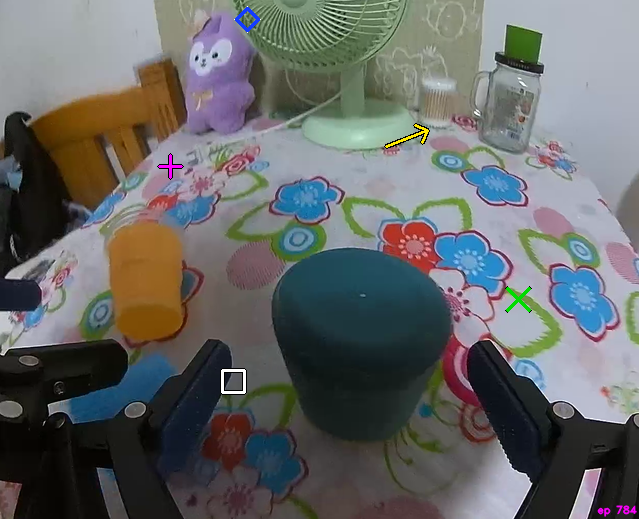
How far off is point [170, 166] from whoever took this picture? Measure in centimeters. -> 42.7cm from the camera.
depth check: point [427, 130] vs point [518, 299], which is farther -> That's point [427, 130].
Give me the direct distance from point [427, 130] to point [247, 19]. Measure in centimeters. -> About 30.2cm.
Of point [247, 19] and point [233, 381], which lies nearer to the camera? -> The nearer one is point [233, 381].
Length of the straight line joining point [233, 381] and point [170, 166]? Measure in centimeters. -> Around 36.2cm.
